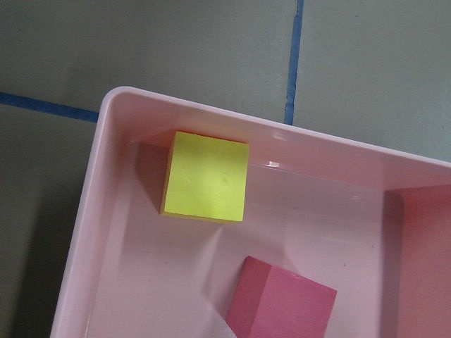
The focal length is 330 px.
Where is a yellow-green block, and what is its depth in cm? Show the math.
Location: (207, 167)
Endpoints: (201, 219), (211, 137)
Size in the image = √((211 − 201)² + (219 − 137)²) = 83 px
Actual size ≈ 6.5 cm
Distance from the camera = focal length × actual size ÷ size in the image = 330 × 6.5 ÷ 83 = 25.8 cm
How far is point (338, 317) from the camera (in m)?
0.329
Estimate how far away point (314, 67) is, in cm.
36.7
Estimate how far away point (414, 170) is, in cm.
28.3
